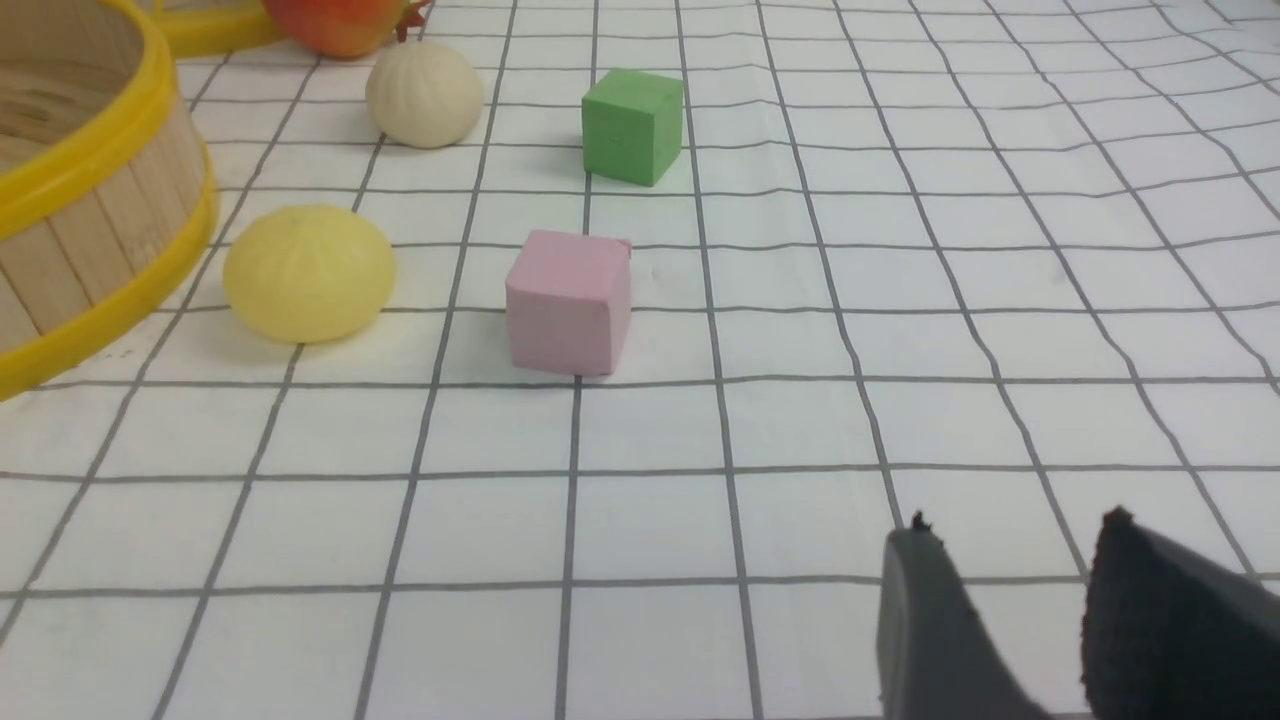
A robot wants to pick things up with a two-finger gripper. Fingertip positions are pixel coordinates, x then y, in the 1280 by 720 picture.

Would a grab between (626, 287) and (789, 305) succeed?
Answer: No

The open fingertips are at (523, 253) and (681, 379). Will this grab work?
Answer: Yes

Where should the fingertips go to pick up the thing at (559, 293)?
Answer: [[491, 312], [656, 335]]

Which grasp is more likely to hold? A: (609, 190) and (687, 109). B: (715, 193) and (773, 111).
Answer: A

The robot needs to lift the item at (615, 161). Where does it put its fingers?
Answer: [[578, 131], [692, 156]]

